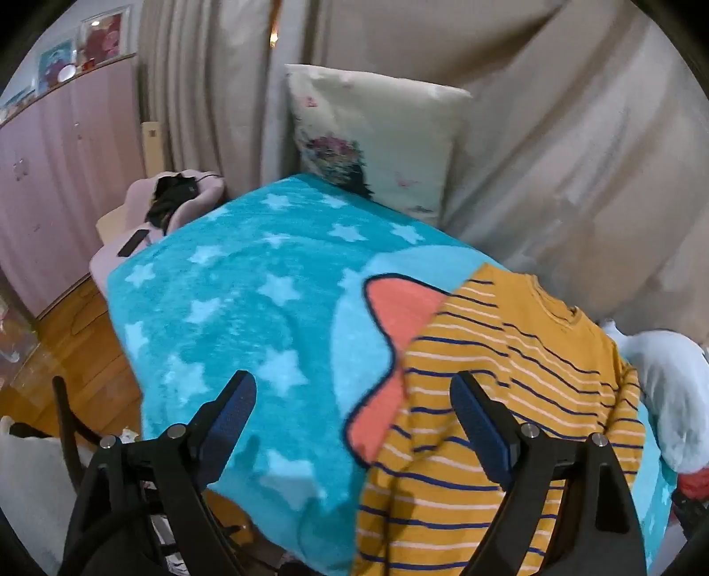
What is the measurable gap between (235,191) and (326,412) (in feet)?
2.870

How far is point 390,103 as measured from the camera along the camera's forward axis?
1.070 ft

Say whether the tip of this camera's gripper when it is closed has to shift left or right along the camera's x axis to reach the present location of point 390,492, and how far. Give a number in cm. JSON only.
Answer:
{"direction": "right", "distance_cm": 3.2}

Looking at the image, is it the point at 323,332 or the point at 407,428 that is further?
the point at 323,332

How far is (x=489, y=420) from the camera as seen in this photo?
0.075 metres

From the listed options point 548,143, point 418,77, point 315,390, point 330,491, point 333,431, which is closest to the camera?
point 330,491

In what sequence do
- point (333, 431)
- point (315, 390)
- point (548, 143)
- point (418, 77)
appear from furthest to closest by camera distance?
point (418, 77) → point (548, 143) → point (315, 390) → point (333, 431)

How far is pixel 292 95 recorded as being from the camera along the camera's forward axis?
1.374ft

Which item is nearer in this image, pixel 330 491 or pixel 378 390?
pixel 330 491

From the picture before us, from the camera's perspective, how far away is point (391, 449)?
0.220 meters

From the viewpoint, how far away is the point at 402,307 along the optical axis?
0.354 meters

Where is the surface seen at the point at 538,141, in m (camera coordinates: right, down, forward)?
(0.303, -0.257, 0.313)

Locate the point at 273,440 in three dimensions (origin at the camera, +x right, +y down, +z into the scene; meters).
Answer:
(-0.074, 0.132, 0.220)

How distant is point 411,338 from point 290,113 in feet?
1.725

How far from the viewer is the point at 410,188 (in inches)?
17.73

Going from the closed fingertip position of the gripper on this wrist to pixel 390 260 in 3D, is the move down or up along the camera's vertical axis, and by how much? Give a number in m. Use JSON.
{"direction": "up", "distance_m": 0.092}

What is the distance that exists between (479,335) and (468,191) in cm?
29.4

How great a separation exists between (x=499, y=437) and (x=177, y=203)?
1.078 meters

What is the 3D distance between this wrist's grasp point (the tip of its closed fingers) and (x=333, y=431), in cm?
14.1

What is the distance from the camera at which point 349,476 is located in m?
0.207

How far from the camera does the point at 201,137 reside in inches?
33.04

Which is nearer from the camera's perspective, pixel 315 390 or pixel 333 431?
pixel 333 431

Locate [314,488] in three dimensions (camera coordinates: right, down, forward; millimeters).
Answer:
(-34, 168, 195)

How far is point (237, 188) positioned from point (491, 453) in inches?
38.33

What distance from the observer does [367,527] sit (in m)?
0.162

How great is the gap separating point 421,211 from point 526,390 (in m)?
0.371

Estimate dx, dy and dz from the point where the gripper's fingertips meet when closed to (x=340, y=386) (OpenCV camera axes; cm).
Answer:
(-1.3, 5.6, 14.0)
